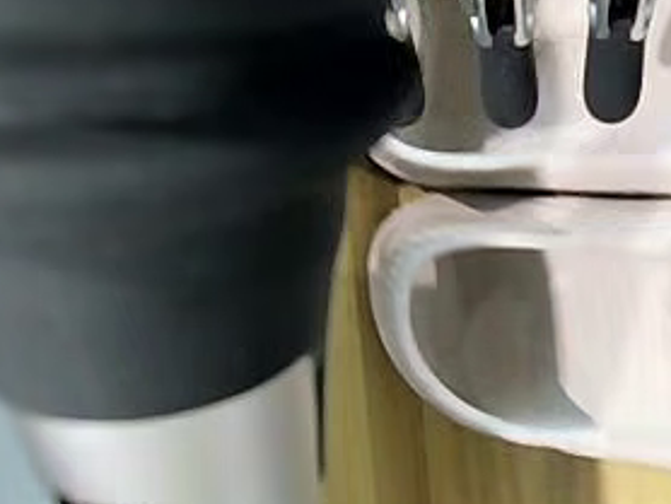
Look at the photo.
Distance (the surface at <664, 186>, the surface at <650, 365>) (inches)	2
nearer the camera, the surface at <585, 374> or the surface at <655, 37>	surface at <655, 37>
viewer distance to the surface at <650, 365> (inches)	9
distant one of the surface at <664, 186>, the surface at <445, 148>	surface at <445, 148>
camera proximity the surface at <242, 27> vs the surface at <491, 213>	surface at <242, 27>
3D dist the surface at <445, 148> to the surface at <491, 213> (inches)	1
